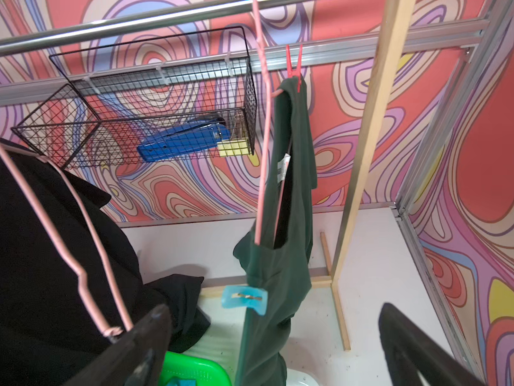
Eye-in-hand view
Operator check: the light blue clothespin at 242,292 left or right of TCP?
Left

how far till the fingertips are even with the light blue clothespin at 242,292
Around 4.6 cm

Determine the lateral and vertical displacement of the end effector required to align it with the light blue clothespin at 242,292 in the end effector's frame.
2.5 cm to the left, 4.2 cm down

